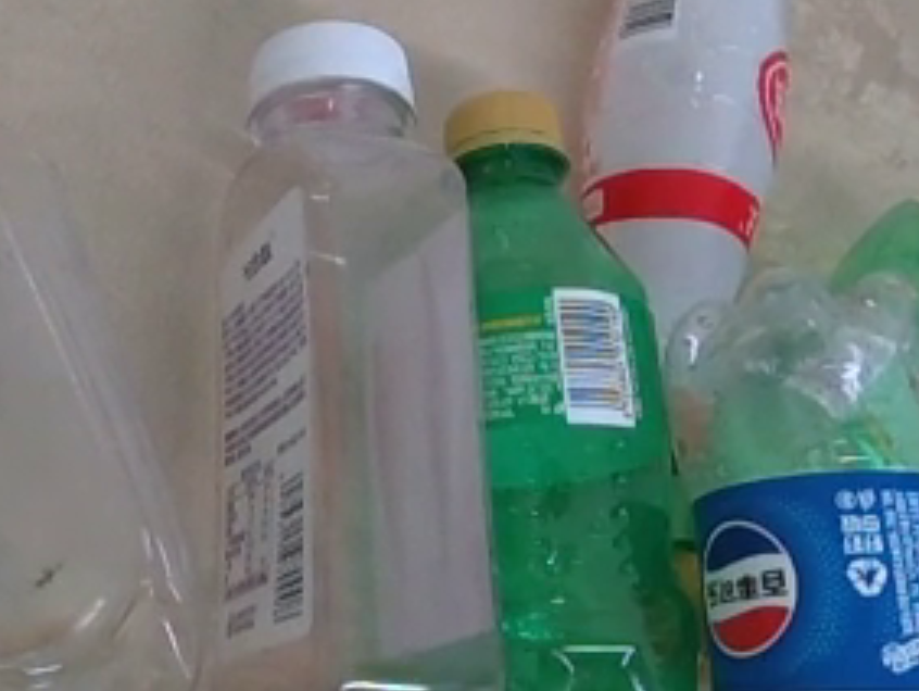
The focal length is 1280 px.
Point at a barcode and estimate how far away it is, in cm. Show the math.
Location: (601, 396)
Opposite edges: (588, 291), (602, 424)
Span in the image = √((602 - 588)² + (424 - 291)²) = 134 px
True span ≈ 3.0 cm
Distance = focal length · true span / span in the image = 1280 · 3.0 / 134 = 28.7 cm
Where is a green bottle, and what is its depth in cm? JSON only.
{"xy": [601, 620], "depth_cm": 26.1}
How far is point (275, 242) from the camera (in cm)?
27.9
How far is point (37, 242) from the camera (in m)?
0.23
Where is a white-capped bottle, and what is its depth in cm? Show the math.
Location: (685, 86)
Opposite edges: (596, 61), (787, 82)
Span in the image = √((787 - 596)² + (82 - 61)²) = 192 px
True span ≈ 5.3 cm
Distance = focal length · true span / span in the image = 1280 · 5.3 / 192 = 35.3 cm
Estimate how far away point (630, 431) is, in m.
0.28
